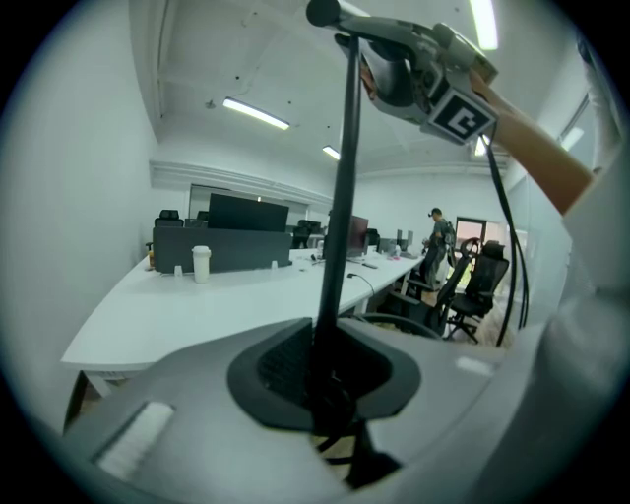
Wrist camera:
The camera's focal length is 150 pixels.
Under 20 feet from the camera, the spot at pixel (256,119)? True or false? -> True
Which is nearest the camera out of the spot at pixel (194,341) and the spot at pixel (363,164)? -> The spot at pixel (194,341)
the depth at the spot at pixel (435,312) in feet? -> 3.0 feet
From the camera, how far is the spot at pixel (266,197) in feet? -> 13.5 feet
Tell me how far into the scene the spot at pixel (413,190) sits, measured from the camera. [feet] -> 11.7 feet
